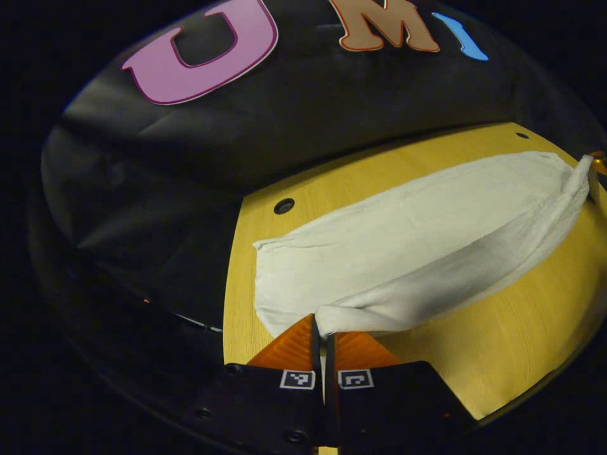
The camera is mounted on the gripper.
whats closer to the camera point x=219, y=248 or the trousers near x=413, y=240 trousers near x=413, y=240
Depth reading at point x=219, y=157? [cm] Round it. Leave out the unit. 40
the camera and point x=344, y=368 less than 3 cm apart? nope
How long would a straight line from point x=254, y=287 to the trousers near x=413, y=240 be? [cm] Round it. Leave out the unit. 28
Please tell me the depth of point x=285, y=124 as seen from the camera. [cm] Round it. Leave out the unit. 36
